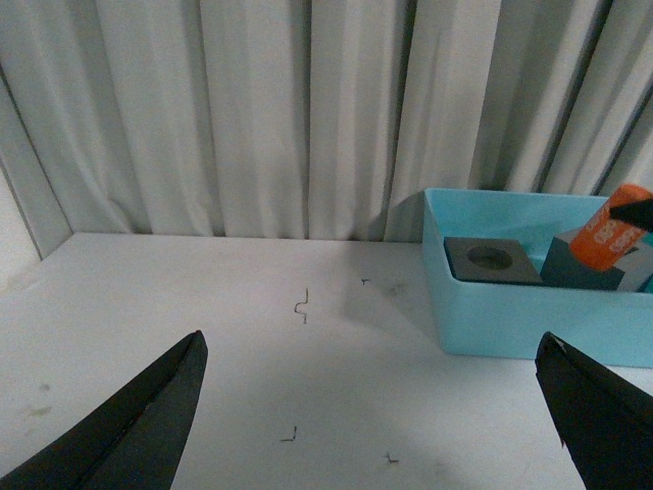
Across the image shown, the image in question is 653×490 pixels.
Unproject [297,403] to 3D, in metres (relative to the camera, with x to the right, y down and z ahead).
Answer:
(-0.028, 0.149, 0.398)

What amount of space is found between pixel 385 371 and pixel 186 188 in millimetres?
390

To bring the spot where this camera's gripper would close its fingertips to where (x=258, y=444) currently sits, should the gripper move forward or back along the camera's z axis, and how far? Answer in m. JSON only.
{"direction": "forward", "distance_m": 0.258}

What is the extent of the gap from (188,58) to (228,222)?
240mm

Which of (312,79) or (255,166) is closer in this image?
(312,79)

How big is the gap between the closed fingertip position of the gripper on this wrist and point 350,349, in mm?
370

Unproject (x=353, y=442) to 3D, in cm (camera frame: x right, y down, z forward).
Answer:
(2.4, 17.1, 36.2)

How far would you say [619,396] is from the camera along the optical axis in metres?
0.076

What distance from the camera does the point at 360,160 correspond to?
0.578m

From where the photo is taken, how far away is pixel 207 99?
1.770ft

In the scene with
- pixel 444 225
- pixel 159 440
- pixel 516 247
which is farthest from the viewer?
pixel 444 225

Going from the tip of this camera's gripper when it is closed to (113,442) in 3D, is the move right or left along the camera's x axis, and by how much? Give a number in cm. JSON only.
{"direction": "left", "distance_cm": 4.3}

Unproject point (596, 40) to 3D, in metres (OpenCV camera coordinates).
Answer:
(0.333, -0.260, 0.498)

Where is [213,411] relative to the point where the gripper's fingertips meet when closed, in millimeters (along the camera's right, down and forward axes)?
(-117, 133, 286)

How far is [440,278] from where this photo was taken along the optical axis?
46.7cm

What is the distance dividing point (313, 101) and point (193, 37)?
0.542ft

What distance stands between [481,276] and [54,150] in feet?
1.949

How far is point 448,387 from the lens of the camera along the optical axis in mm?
416

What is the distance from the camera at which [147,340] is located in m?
0.469

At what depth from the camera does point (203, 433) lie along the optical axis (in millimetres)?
369

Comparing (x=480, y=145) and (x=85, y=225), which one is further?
(x=85, y=225)

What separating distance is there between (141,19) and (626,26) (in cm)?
56.5

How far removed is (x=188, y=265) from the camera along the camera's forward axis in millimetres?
595

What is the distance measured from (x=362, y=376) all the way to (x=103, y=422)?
38.0 cm

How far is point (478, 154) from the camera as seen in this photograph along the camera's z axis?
22.76 inches

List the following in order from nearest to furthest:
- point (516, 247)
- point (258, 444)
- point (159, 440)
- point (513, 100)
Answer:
point (159, 440), point (258, 444), point (516, 247), point (513, 100)
